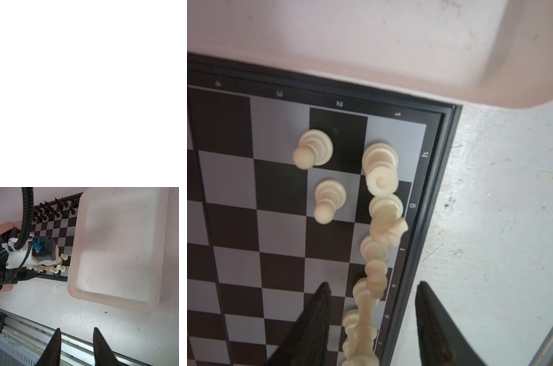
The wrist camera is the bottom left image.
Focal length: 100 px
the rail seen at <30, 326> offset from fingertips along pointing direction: 17.5 centimetres
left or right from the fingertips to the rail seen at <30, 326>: left
